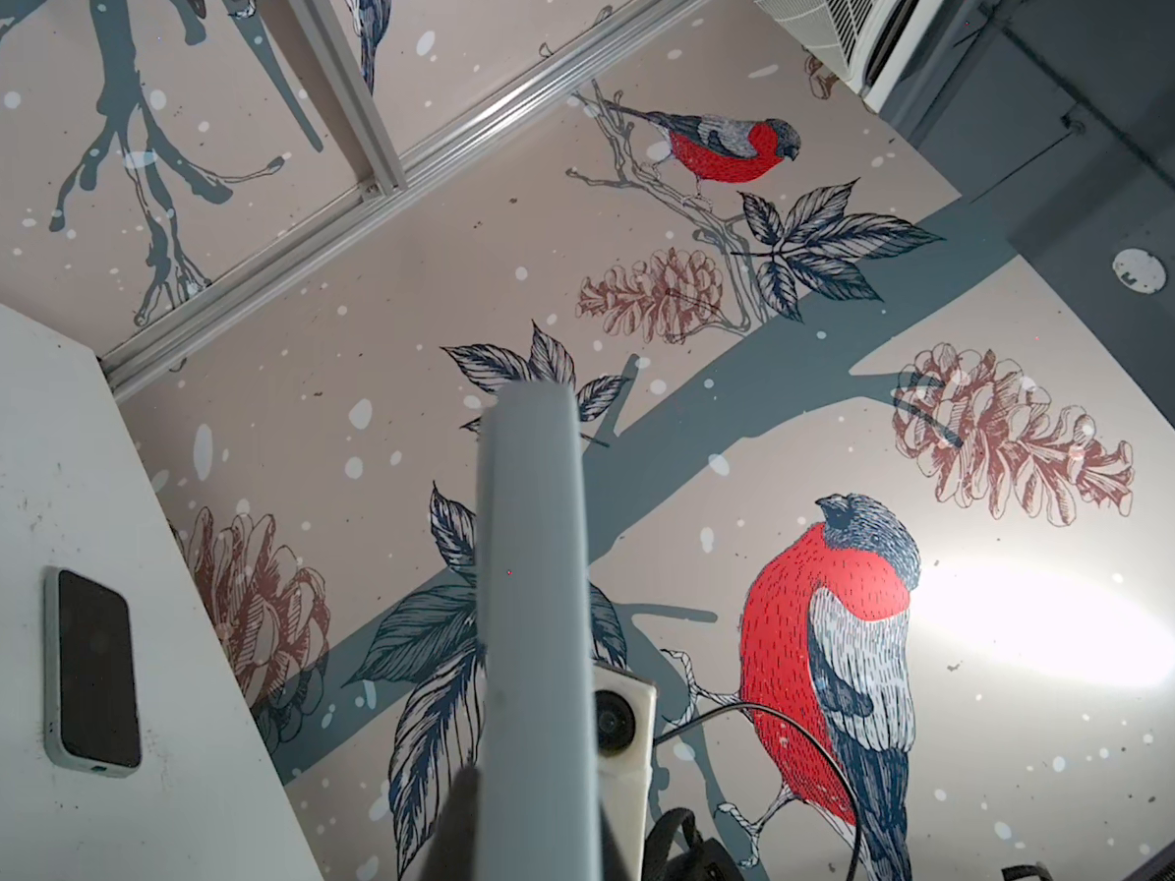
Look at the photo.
the phone at (90, 732) aperture needed ... 0.065 m.
est. length of the phone at (90, 732) ... 0.146 m.
depth reading for the phone at (90, 732) ... 0.459 m.
